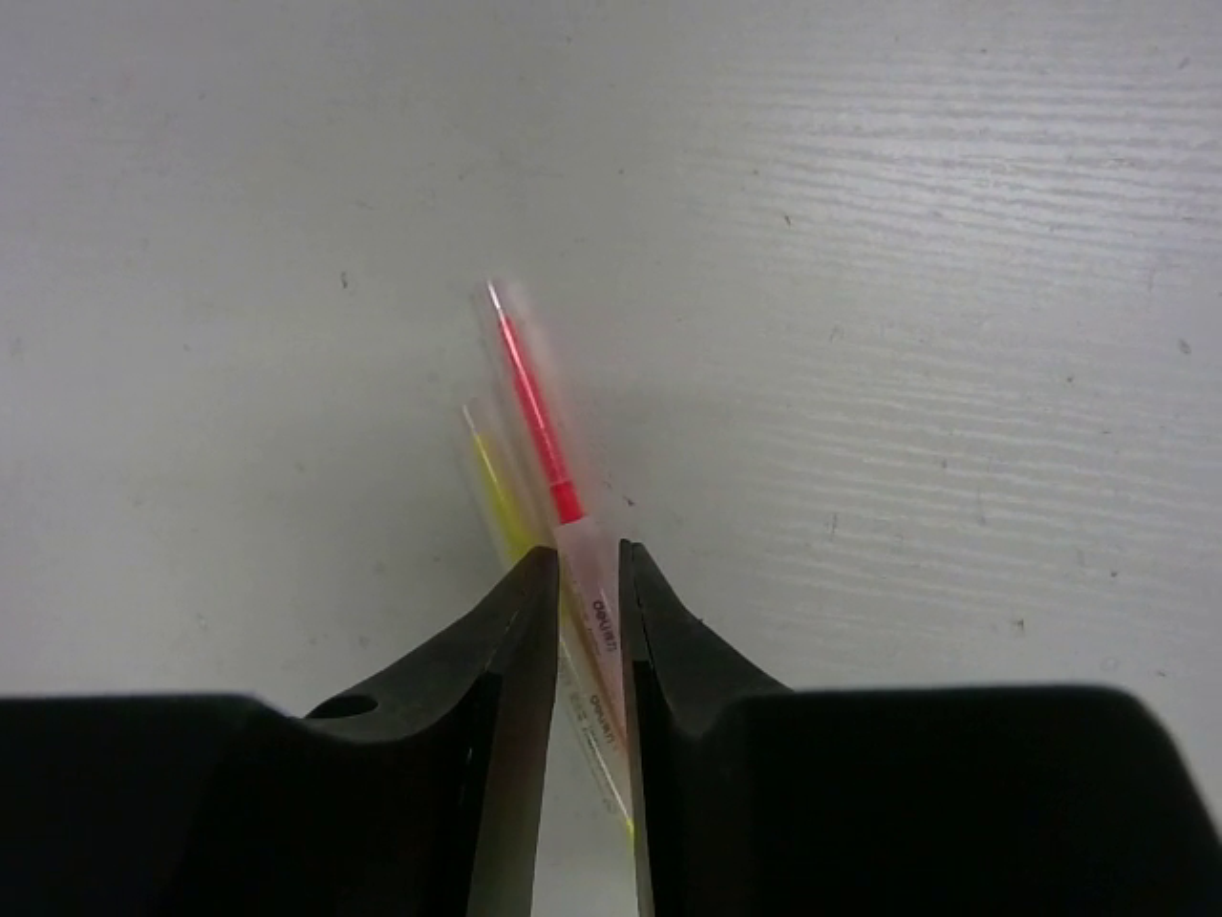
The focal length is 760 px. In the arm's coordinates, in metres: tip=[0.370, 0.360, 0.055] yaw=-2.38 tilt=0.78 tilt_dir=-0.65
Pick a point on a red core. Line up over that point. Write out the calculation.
Red core: at (539, 426)
Where the gripper would land: (602, 544)
Offset right in the picture ≈ -0.014 m
Offset up in the picture ≈ 0.026 m
Picture right, in the arm's axes = (cos(yaw), sin(yaw)) = (cos(-2.38), sin(-2.38)) = (-0.724, -0.690)
Picture up, in the arm's axes = (-sin(yaw), cos(yaw)) = (0.690, -0.724)
Move = offset right × picture right + offset up × picture up = -0.014 × (-0.724, -0.690) + 0.026 × (0.690, -0.724) = (0.028, -0.009) m
Target = tip + move = (0.370, 0.360) + (0.028, -0.009) = (0.398, 0.351) m
Distance to move = √(0.028² + (-0.009)²) = 0.029 m
Lined up before the move (within 0.02 m)? 0.029 ≥ 0.02, so no
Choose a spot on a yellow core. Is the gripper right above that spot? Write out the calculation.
Yellow core: at (499, 488)
Where the gripper would land: (602, 544)
Offset right in the picture ≈ -0.025 m
Offset up in the picture ≈ 0.011 m
Picture right, in the arm's axes = (cos(yaw), sin(yaw)) = (cos(-2.38), sin(-2.38)) = (-0.724, -0.690)
Picture up, in the arm's axes = (-sin(yaw), cos(yaw)) = (0.690, -0.724)
Move = offset right × picture right + offset up × picture up = -0.025 × (-0.724, -0.690) + 0.011 × (0.690, -0.724) = (0.026, 0.009) m
Target = tip + move = (0.370, 0.360) + (0.026, 0.009) = (0.396, 0.369) m
Distance to move = √(0.026² + 0.009²) = 0.028 m
Lined up (within 0.02 m)? 0.028 ≥ 0.02, so no
